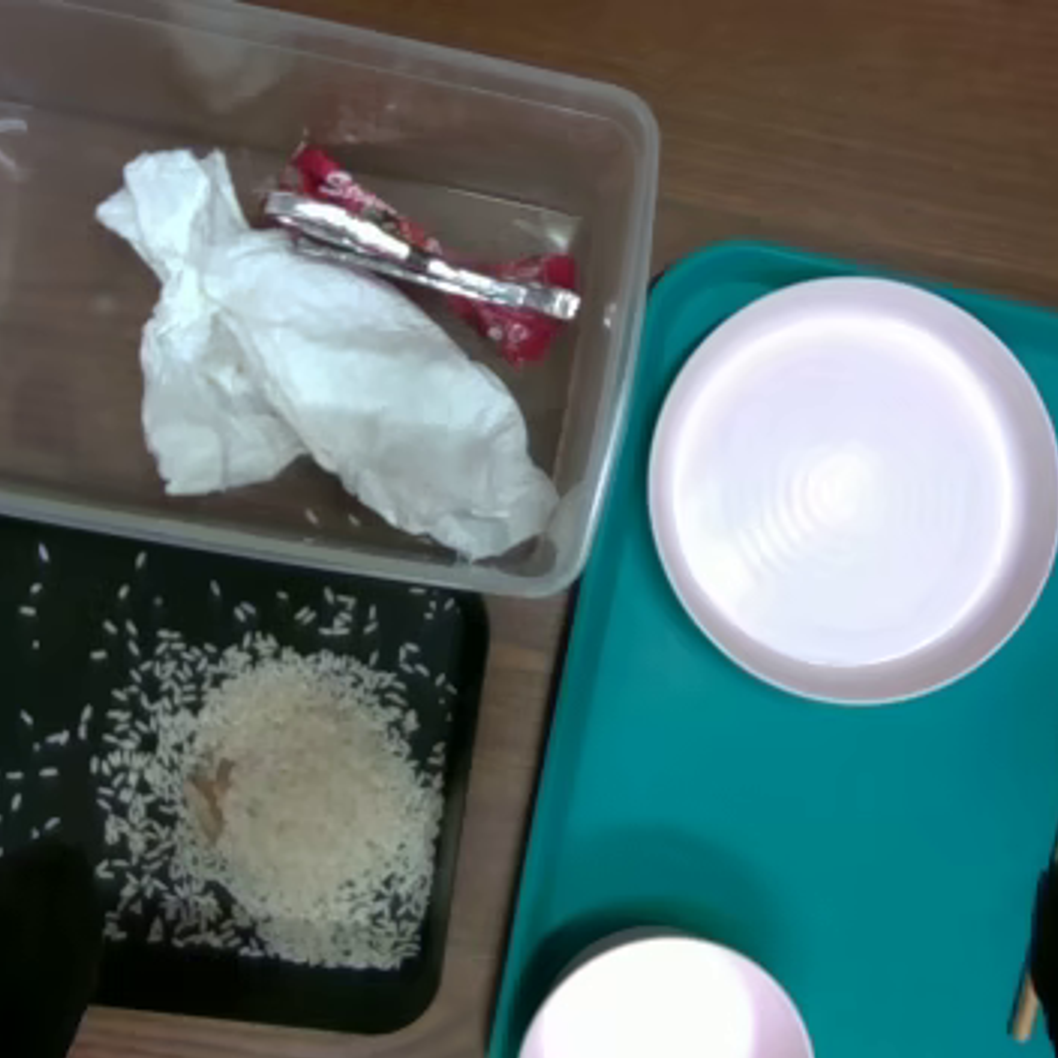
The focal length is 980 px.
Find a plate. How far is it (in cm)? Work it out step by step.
Location: (852, 461)
Edges: (856, 278), (856, 701)
Span in the image = 701 − 278 = 423 px
Real span ≈ 18.7 cm
Depth = focal length × real span / span in the image = 980 × 18.7 / 423 = 43.3 cm
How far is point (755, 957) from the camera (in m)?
0.435
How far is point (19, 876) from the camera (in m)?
0.082
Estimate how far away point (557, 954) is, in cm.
42.6
